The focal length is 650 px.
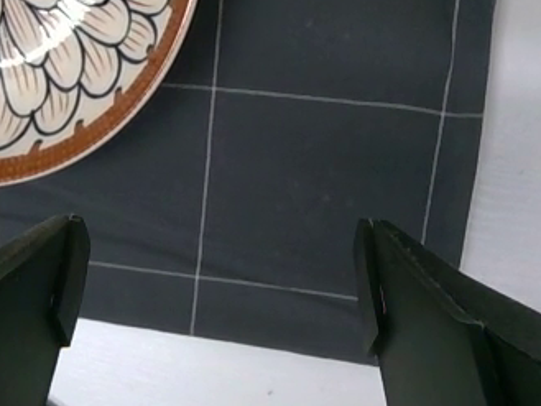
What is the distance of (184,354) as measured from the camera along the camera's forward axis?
31.4 centimetres

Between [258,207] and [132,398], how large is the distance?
4.75 inches

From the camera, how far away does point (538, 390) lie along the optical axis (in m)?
0.065

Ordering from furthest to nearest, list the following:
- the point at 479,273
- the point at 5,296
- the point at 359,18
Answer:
the point at 479,273 > the point at 359,18 > the point at 5,296

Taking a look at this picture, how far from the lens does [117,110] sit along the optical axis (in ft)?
0.800

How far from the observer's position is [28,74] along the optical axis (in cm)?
26.7

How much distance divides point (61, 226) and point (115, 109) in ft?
0.373

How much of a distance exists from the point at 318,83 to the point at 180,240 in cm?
9.4

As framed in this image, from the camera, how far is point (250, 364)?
0.313 meters

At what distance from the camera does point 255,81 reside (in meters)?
0.268

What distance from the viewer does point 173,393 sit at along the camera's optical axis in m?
0.322

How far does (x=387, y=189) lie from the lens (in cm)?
27.6

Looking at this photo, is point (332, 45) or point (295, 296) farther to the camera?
point (295, 296)

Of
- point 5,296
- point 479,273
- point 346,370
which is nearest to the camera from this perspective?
point 5,296

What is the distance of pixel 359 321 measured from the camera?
0.970ft

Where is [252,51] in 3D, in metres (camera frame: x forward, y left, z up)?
(0.265, 0.008, 0.063)

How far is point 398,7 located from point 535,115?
72 mm

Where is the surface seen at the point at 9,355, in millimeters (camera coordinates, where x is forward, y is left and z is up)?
(111, 45, -26)

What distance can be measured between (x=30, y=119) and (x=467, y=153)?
18.2 centimetres

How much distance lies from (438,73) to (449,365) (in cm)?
18.8

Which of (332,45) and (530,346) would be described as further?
(332,45)

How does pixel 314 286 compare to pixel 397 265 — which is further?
pixel 314 286

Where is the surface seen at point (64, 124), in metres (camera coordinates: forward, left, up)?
(0.257, 0.084, 0.032)
